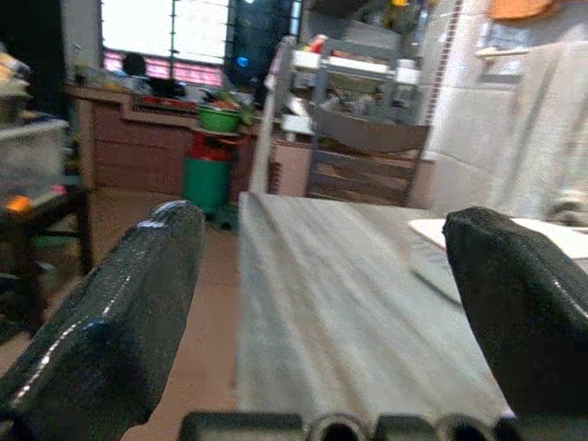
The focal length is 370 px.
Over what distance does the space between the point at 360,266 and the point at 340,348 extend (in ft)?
0.474

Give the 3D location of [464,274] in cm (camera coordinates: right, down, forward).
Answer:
(4.2, 1.4, 9.1)

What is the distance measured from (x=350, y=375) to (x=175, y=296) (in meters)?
0.185

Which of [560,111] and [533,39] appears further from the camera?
[533,39]

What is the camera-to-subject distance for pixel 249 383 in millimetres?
213

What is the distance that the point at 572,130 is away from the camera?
746 mm

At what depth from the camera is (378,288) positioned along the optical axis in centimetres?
34.9

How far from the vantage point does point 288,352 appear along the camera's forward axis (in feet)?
0.802

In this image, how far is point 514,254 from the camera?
73 millimetres

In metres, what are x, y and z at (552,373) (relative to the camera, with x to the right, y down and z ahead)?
(0.044, 0.027, 0.063)

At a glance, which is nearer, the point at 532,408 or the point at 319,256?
the point at 532,408

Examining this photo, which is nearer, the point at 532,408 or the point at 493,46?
the point at 532,408

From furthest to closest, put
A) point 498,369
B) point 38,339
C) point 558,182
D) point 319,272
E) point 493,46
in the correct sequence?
point 493,46 > point 558,182 > point 319,272 > point 498,369 > point 38,339

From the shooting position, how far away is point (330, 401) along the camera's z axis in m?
0.210

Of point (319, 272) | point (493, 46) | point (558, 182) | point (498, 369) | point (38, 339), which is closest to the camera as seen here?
point (38, 339)

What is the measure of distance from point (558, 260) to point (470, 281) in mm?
21

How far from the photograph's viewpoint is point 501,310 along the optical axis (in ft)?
0.246

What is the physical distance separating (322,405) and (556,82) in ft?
2.924

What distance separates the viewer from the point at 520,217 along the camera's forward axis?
0.836 m

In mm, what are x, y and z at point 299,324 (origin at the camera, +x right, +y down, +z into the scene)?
(4, 81, 275)

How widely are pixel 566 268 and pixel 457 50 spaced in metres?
1.420

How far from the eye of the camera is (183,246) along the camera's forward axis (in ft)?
0.277

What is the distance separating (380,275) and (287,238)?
0.119 meters
